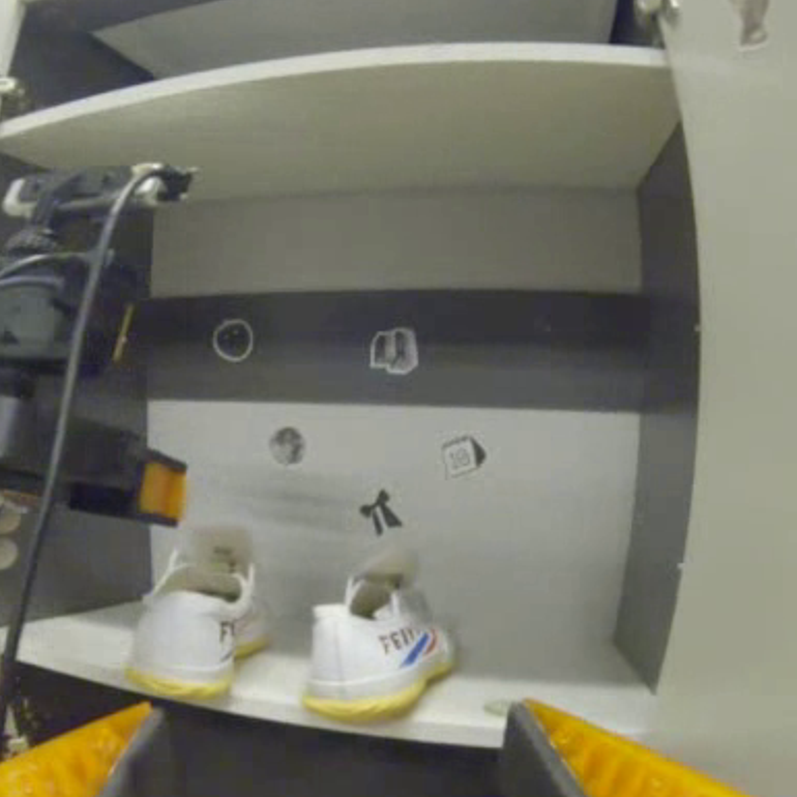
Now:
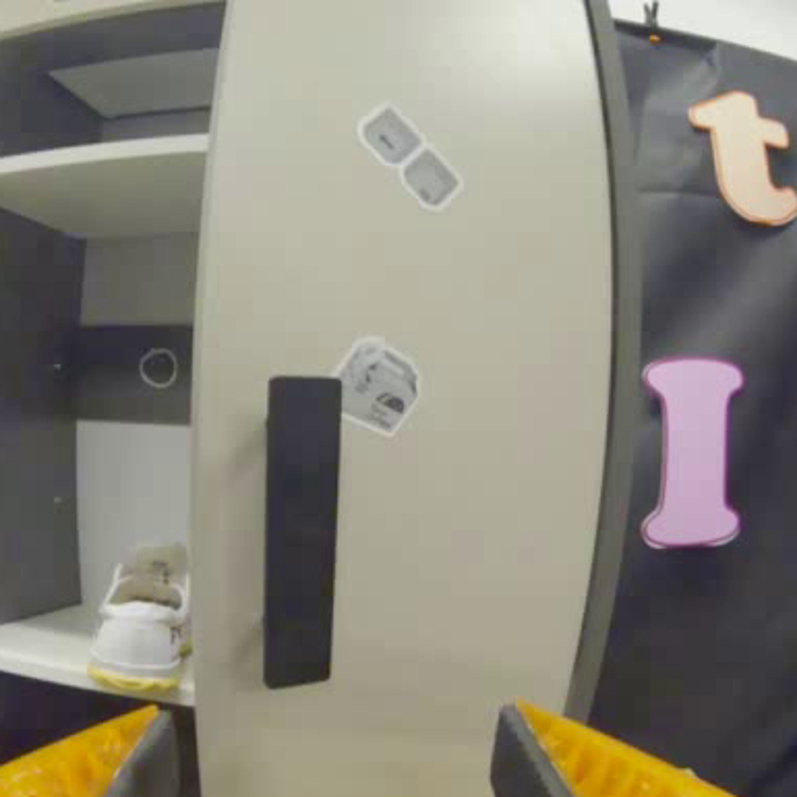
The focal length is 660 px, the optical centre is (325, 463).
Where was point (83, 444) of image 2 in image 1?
[154, 424]
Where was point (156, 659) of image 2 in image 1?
[202, 659]
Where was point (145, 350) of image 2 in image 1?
[219, 322]
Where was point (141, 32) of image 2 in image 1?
out of view
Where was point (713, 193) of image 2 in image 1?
out of view
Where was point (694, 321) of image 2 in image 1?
hidden
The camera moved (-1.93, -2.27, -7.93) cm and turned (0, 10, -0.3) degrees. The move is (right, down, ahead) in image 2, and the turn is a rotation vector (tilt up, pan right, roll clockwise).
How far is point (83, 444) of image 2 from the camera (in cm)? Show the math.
Same point in image 1: (154, 424)
Lens distortion: too large to triangulate
Depth ≈ 72.5 cm
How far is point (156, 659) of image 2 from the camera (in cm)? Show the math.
Same point in image 1: (202, 659)
Lens distortion: too large to triangulate
Depth ≈ 45.0 cm
